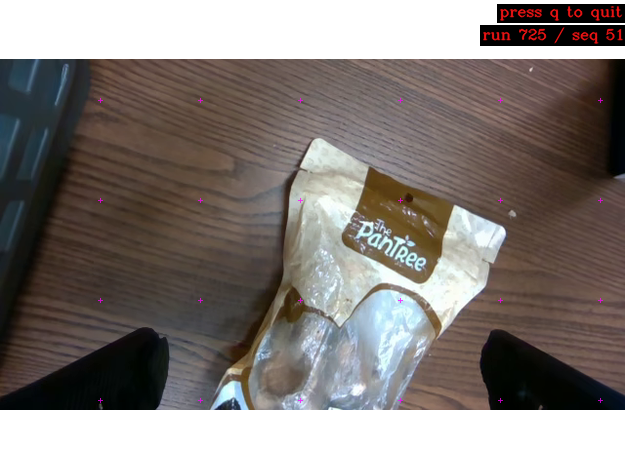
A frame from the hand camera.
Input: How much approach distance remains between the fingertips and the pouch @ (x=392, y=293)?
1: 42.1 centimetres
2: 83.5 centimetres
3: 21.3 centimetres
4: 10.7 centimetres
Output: 4
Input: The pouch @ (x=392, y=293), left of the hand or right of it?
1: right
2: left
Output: 1
